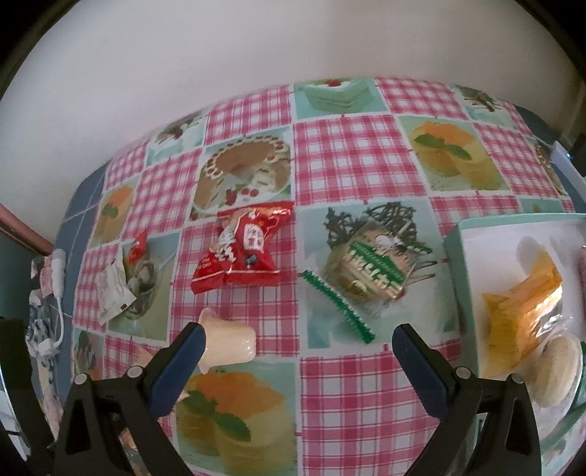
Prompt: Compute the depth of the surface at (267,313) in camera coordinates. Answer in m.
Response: 0.169 m.

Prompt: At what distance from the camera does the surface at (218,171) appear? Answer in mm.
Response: 239 mm.

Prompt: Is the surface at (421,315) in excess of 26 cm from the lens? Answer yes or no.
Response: No.

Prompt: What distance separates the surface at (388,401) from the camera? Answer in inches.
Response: 5.0 in.

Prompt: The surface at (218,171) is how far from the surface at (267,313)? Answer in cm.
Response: 17.4 cm.

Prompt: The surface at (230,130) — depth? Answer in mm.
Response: 257 mm.

